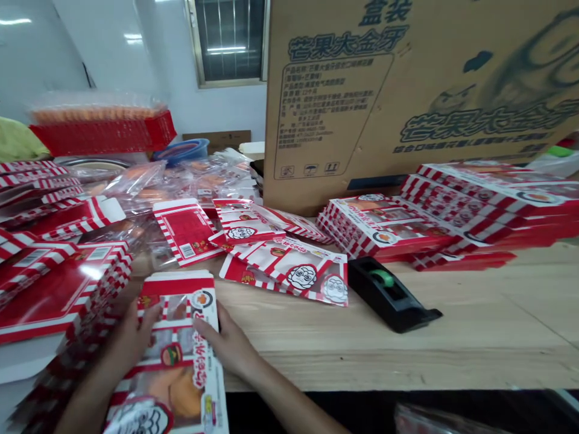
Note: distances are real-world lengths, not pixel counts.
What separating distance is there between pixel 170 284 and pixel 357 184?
566 millimetres

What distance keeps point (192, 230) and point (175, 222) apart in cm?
5.3

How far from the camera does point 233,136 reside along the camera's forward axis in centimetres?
175.5

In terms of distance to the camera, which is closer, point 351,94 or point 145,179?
point 351,94

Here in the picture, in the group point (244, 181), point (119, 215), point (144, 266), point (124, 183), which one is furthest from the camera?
point (244, 181)

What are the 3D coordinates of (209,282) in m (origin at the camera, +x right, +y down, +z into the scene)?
(-0.148, 0.167, 0.335)

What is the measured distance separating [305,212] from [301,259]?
0.854ft

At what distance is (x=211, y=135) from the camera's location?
1.699 m

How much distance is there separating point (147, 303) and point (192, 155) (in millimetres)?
791

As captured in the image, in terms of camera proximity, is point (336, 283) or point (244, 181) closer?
point (336, 283)

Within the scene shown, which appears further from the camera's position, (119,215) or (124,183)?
(124,183)

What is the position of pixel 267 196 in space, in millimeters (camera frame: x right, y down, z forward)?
(-64, -78, 551)

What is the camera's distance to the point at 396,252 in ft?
1.481

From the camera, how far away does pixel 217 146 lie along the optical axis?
5.857ft

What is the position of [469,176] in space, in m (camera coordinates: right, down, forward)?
(0.298, -0.096, 0.454)

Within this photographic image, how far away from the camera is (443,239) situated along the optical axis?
1.529 ft

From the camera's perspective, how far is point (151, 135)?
588 millimetres

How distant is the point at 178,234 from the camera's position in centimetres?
40.7

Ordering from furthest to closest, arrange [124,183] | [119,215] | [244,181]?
1. [244,181]
2. [124,183]
3. [119,215]

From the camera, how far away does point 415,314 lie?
1.269 feet

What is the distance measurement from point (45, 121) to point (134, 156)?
0.955 ft

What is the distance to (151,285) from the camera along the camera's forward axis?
0.925ft

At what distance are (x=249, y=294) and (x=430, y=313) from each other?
0.930ft
